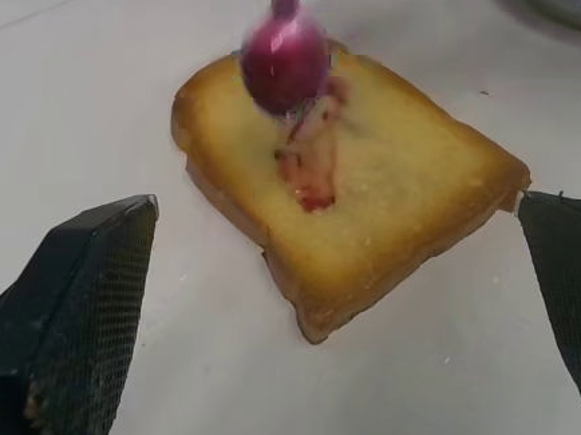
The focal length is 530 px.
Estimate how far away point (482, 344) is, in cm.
18.2
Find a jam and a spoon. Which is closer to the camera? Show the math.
Jam: pixel (305, 151), depth ≈ 21.4 cm
Spoon: pixel (285, 64), depth ≈ 15.3 cm
Comparison: 15.3 < 21.4
Closer: spoon
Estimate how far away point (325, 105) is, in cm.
23.4
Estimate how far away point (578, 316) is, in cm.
8.2
